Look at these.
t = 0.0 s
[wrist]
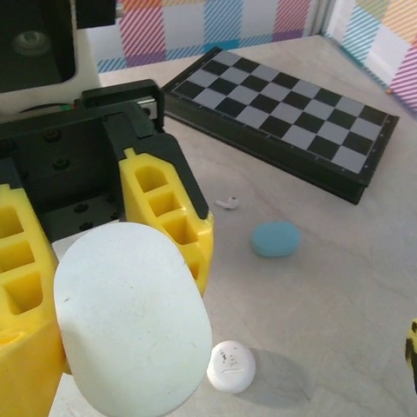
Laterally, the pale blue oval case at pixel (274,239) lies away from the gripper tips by 0.051m right.
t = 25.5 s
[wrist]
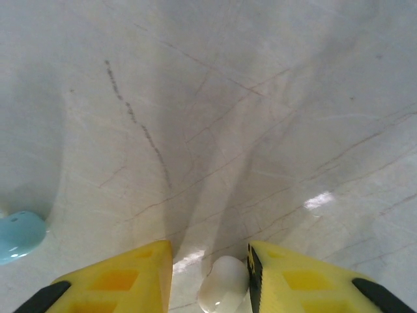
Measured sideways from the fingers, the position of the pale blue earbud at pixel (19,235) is 0.062m left.
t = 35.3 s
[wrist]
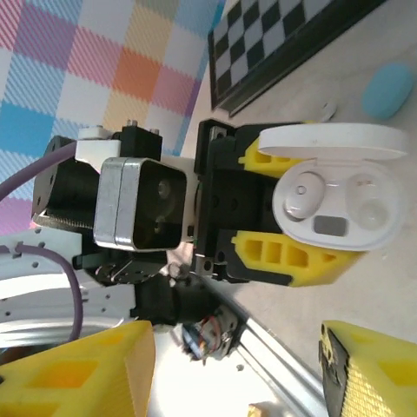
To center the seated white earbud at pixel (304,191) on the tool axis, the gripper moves 0.032m right and 0.011m up.
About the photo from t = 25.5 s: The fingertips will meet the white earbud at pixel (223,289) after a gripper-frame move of 0.005m right, 0.005m down and 0.011m back.
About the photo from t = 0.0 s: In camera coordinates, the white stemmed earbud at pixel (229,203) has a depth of 0.468m.
